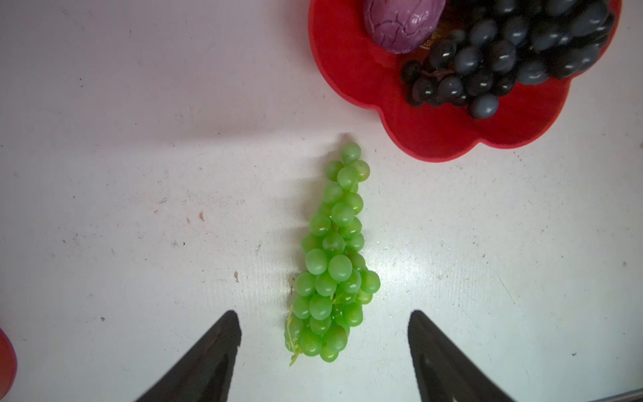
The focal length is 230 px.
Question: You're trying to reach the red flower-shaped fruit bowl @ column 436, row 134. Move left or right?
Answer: Right, that's it.

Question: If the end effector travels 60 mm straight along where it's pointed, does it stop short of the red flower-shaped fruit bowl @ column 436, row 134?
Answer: Yes.

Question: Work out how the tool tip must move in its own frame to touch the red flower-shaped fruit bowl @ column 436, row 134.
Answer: The gripper should go 97 mm to the right, 47 mm up and 130 mm forward.

